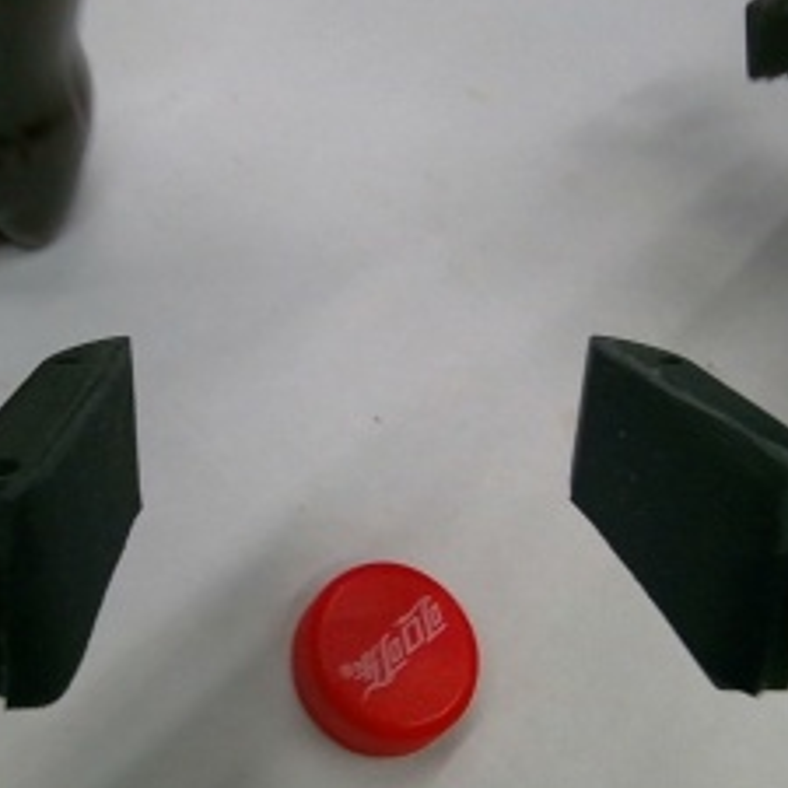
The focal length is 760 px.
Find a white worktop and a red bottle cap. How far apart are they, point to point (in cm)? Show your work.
White worktop: at (408, 229), depth ≈ 20.6 cm
Red bottle cap: at (383, 656), depth ≈ 12.6 cm
Gap in the image plane ≈ 8.8 cm
Depth gap = 20.6 - 12.6 = 8.0 cm
Total distance = √(gap in the image plane² + depth gap²) = √(8.8² + 8.0²) = 11.9 cm
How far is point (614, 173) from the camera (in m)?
0.242
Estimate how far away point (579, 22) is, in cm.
29.5
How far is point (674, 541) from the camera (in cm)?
8.5
